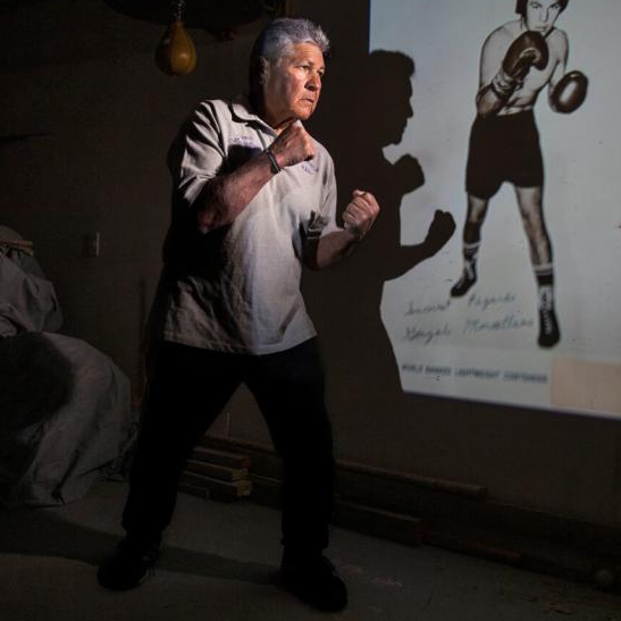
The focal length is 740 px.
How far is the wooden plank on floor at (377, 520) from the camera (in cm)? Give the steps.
Edge pixels: (334, 512), (421, 533)
Physical size ~ 32.5 cm
Size in the image = sqrt((421 - 334)**2 + (533 - 512)**2) = 89 px
Depth = focal length * physical size / size in the image = 740 * 32.5 / 89 = 270.2 cm
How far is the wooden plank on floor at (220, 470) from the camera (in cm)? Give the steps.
Edge pixels: (186, 467), (249, 477)
Physical size ~ 26.9 cm
Size in the image = sqrt((249 - 186)**2 + (477 - 467)**2) = 64 px
Depth = focal length * physical size / size in the image = 740 * 26.9 / 64 = 311.0 cm
